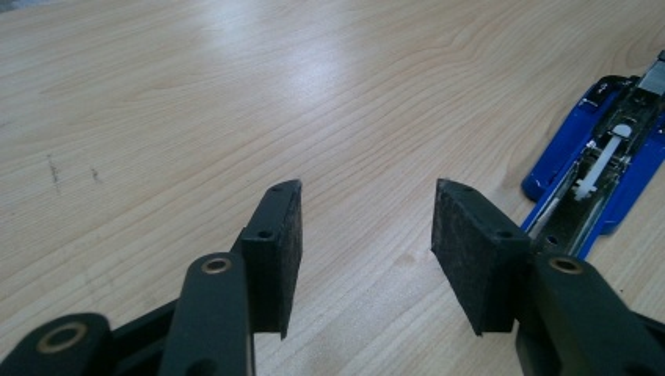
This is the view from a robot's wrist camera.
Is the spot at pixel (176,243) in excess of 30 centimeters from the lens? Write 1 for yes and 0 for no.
0
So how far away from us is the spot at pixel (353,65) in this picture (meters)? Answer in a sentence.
From the viewpoint of this photo, the spot at pixel (353,65) is 0.281 meters away.
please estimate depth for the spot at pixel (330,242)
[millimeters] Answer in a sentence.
In this image, the depth of the spot at pixel (330,242) is roughly 179 millimeters.
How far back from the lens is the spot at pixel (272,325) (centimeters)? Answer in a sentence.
The spot at pixel (272,325) has a depth from the camera of 7.9 centimeters.
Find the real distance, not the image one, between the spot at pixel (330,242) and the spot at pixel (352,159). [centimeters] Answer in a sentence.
The distance separating the spot at pixel (330,242) and the spot at pixel (352,159) is roughly 6.1 centimeters.
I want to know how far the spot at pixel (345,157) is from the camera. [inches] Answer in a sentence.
Looking through the camera, the spot at pixel (345,157) is about 8.5 inches away.
